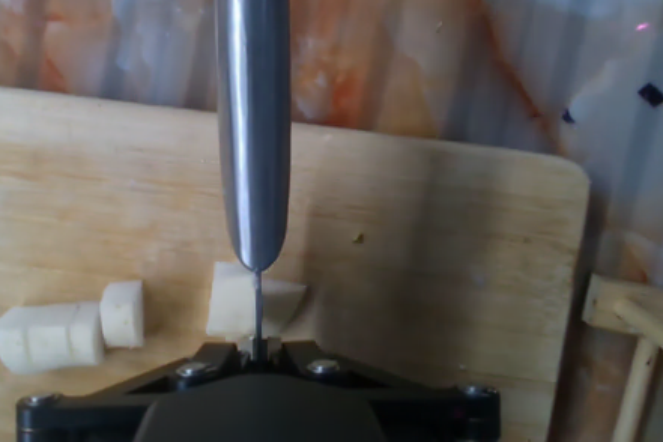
If the photo were rotated a quarter turn counterclockwise, would the small slice at (122,299) end up nearer the bottom or top? bottom
For the wooden cutting board at (21,196) to come early in a sideways sweep across the picture, which side should the sweep start on, right or left? left
If an object at the centre and the white radish at (45,337) were listed from right to left, would the white radish at (45,337) be listed before or after the centre object? after
